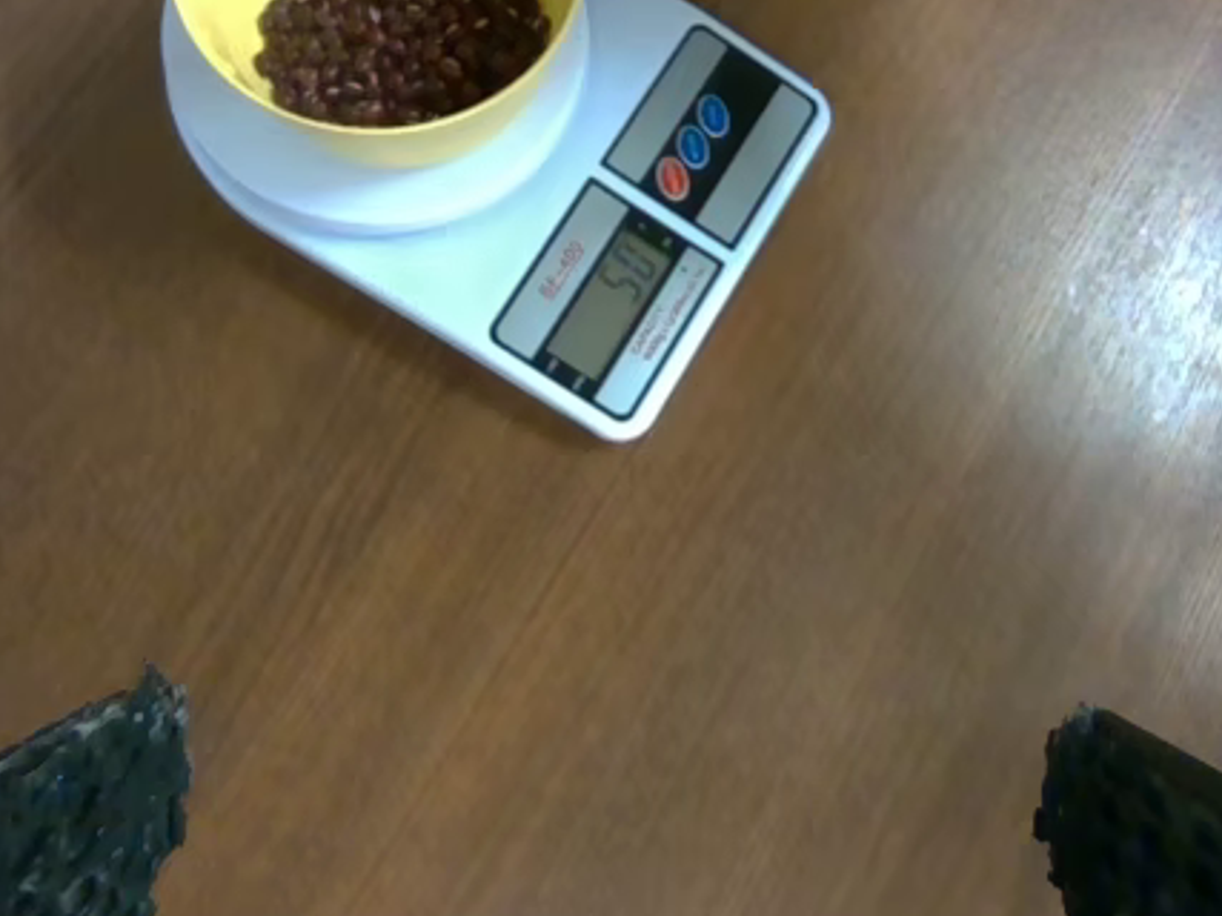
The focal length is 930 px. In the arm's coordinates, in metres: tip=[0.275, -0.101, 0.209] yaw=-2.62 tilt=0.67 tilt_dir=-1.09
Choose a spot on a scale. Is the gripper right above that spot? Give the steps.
Scale: pixel (556, 247)
Going straight down, the gripper lands at: (603, 665)
Offset right in the image: about -0.018 m
Offset up in the image: about 0.139 m
Image right, in the arm's axes = (cos(yaw), sin(yaw)) = (cos(-2.62), sin(-2.62)) = (-0.867, -0.498)
Image up, in the arm's axes = (-sin(yaw), cos(yaw)) = (0.498, -0.867)
Move = offset right * image right + offset up * image up = -0.018 * (-0.867, -0.498) + 0.139 * (0.498, -0.867) = (0.085, -0.112) m
New position = tip + move = (0.275, -0.101) + (0.085, -0.112) = (0.360, -0.213) m
Distance to move = sqrt(0.085^2 + (-0.112)^2) = 0.141 m
Lined up (within 0.02 m)? 0.141 >= 0.02, so no
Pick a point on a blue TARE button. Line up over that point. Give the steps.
Blue TARE button: pixel (691, 144)
Going straight down, the gripper lands at: (603, 665)
Offset right in the image: about 0.028 m
Offset up in the image: about 0.181 m
Image right, in the arm's axes = (cos(yaw), sin(yaw)) = (cos(-2.62), sin(-2.62)) = (-0.867, -0.498)
Image up, in the arm's axes = (-sin(yaw), cos(yaw)) = (0.498, -0.867)
Move = offset right * image right + offset up * image up = 0.028 * (-0.867, -0.498) + 0.181 * (0.498, -0.867) = (0.066, -0.171) m
New position = tip + move = (0.275, -0.101) + (0.066, -0.171) = (0.341, -0.272) m
Distance to move = sqrt(0.066^2 + (-0.171)^2) = 0.183 m
Lined up before the move (within 0.02 m)? 0.183 >= 0.02, so no
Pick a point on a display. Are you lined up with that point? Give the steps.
Display: pixel (633, 267)
Going straight down, the gripper lands at: (603, 665)
Offset right in the image: about 0.008 m
Offset up in the image: about 0.134 m
Image right, in the arm's axes = (cos(yaw), sin(yaw)) = (cos(-2.62), sin(-2.62)) = (-0.867, -0.498)
Image up, in the arm's axes = (-sin(yaw), cos(yaw)) = (0.498, -0.867)
Move = offset right * image right + offset up * image up = 0.008 * (-0.867, -0.498) + 0.134 * (0.498, -0.867) = (0.060, -0.120) m
New position = tip + move = (0.275, -0.101) + (0.060, -0.120) = (0.335, -0.221) m
Distance to move = sqrt(0.060^2 + (-0.120)^2) = 0.134 m
Lined up (within 0.02 m)? 0.134 >= 0.02, so no
